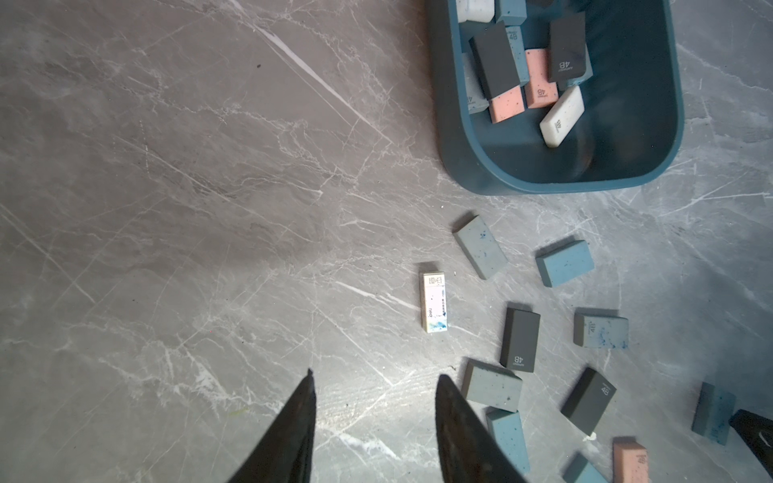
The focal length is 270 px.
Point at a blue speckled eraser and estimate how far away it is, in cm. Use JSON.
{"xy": [565, 264], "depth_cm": 22.9}
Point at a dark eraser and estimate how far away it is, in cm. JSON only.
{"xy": [592, 395], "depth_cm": 22.6}
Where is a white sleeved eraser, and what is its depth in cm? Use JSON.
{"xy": [557, 124], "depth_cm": 22.4}
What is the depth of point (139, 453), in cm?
18.4
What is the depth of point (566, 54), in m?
0.218
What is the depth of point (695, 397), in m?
0.252
